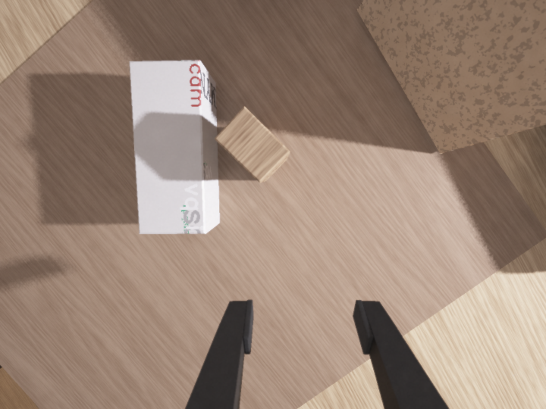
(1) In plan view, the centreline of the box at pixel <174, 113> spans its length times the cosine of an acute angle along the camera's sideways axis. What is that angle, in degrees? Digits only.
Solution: 90
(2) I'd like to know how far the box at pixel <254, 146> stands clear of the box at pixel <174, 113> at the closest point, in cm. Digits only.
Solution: 1
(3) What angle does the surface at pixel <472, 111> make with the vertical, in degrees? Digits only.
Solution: 15
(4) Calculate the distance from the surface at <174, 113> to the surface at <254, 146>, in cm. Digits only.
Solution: 5
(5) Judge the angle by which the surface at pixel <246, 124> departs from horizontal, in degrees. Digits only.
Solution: 0
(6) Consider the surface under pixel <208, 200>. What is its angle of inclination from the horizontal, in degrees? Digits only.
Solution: 89
